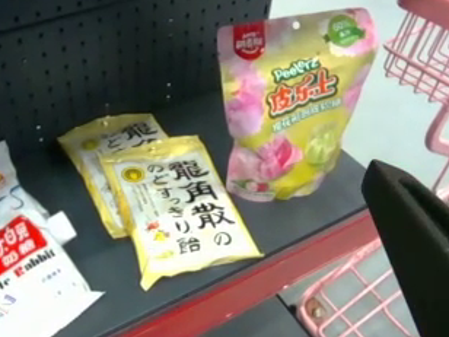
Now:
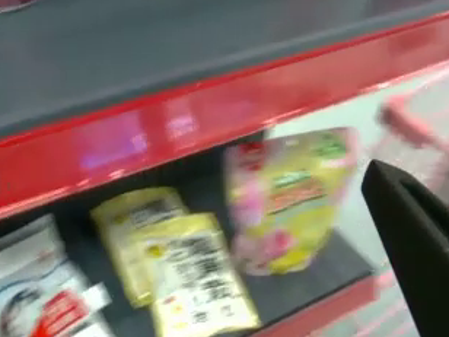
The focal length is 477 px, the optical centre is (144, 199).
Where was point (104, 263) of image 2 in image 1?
[76, 193]
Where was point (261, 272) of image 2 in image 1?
[261, 196]
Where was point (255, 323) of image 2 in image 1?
[257, 252]
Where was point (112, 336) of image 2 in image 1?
[83, 272]
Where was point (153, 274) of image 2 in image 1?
[133, 199]
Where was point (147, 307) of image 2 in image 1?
[128, 236]
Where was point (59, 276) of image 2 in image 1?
[14, 200]
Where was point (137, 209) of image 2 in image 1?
[112, 133]
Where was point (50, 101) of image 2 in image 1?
out of view
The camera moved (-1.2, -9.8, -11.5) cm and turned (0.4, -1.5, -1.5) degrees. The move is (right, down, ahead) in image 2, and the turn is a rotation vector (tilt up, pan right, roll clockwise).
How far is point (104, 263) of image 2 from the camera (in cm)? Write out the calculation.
Match in image 1: (76, 193)
Lens distortion: small
With the camera's turn undone = (76, 193) rotated by (-0.4, 1.5, 1.5) degrees = (89, 195)
Shift in y = 195 - 263 = -68 px
Pixels from centre = 195 - 199 = -4 px
Depth = (focal length * move down - pixels from centre * move ahead) / shift = (477 * (-9.8) - (-4) * (-11.5)) / (-68) = (-4674.6 - 46) / (-68) = -4720.6 / (-68) = 69.4 cm
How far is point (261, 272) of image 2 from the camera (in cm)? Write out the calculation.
Match in image 1: (261, 196)
Lens distortion: small
With the camera's turn undone = (261, 196) rotated by (-0.4, 1.5, 1.5) degrees = (274, 203)
Shift in y = 203 - 272 = -69 px
Pixels from centre = 203 - 199 = 4 px
Depth = (focal length * move down - pixels from centre * move ahead) / shift = (477 * (-9.8) - 4 * (-11.5)) / (-69) = (-4674.6 - (-46)) / (-69) = -4628.6 / (-69) = 67.1 cm
